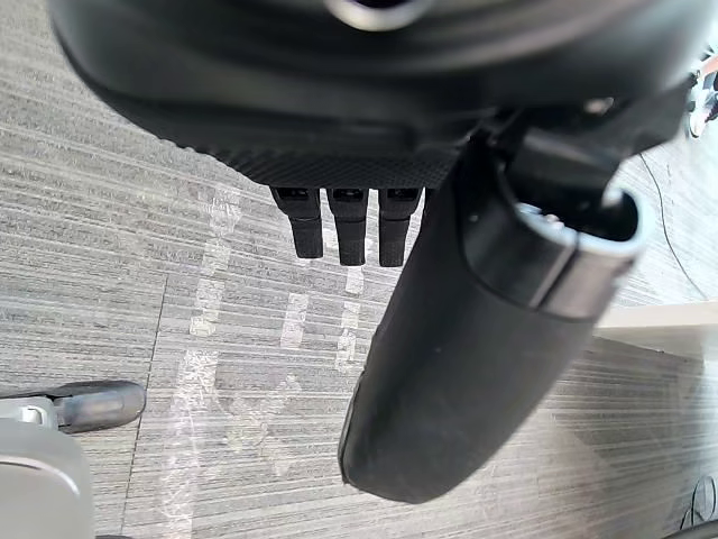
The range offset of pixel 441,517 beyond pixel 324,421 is 11 centimeters.
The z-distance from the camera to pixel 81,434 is 47 centimeters.
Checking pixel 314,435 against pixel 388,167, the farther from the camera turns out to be pixel 314,435.
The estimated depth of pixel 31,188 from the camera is 46 centimeters.
